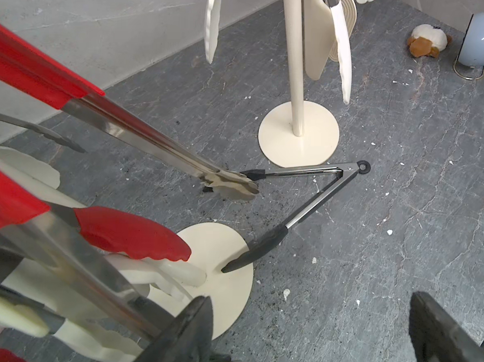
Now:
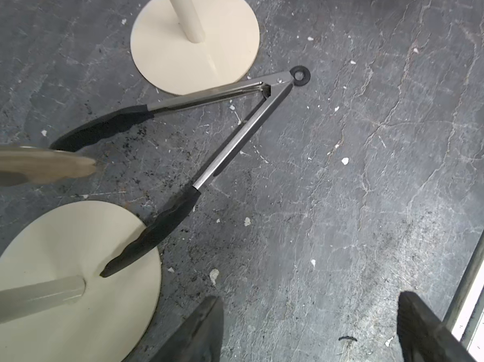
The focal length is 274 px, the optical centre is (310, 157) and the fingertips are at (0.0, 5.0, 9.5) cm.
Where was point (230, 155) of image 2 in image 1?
[310, 211]
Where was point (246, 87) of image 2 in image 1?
[326, 169]
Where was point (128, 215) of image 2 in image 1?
[239, 237]
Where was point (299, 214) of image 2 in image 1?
[351, 264]
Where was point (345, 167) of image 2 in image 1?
[389, 236]
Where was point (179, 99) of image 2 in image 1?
[283, 169]
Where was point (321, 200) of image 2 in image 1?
[369, 257]
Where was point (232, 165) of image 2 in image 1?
[309, 218]
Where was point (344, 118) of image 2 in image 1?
[392, 201]
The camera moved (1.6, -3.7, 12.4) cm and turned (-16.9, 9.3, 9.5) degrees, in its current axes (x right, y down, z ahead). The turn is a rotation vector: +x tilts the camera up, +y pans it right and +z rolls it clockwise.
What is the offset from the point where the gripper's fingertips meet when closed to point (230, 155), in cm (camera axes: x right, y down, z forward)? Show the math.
Same point in image 1: (310, 211)
Lens distortion: small
With the camera's turn undone = (310, 211) rotated by (16.9, -9.3, -9.5) degrees = (268, 133)
Disparity in x = 268 - 230 = 38 px
Pixels from centre = 268 - 310 = -42 px
Depth = (focal length * move right - pixels from centre * move ahead) / disparity = (274 * 1.6 - (-42) * 12.4) / 38 = (438.4 - (-520.8)) / 38 = 959.2 / 38 = 25.2 cm
Right of the camera = (x - centre x) * depth / focal length = (230 - 310) * 25.2 / 274 = -7.4 cm
Down from the camera = (y - centre y) * depth / focal length = (155 - 157) * 25.2 / 274 = -0.2 cm
From the fingertips = (right, down, depth) - fingertips = (-7.4, -0.2, 25.2) - (0.0, 5.0, 9.5) = (-7.4, -5.2, 15.7) cm
Would closing now pinch that exact spot? no
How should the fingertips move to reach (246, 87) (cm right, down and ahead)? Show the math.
Same point in image 1: (326, 169)
Lens distortion: small
With the camera's turn undone = (326, 169) rotated by (16.9, -9.3, -9.5) degrees = (276, 88)
Disparity in x = 276 - 246 = 30 px
Pixels from centre = 276 - 310 = -34 px
Depth = (focal length * move right - pixels from centre * move ahead) / disparity = (274 * 1.6 - (-34) * 12.4) / 30 = (438.4 - (-421.6)) / 30 = 860 / 30 = 28.7 cm
Right of the camera: about -6.7 cm
Down from the camera: about -6.9 cm
From the fingertips = (right, down, depth) - fingertips = (-6.7, -6.9, 28.7) - (0.0, 5.0, 9.5) = (-6.7, -11.9, 19.2) cm
Would closing now pinch that exact spot? no
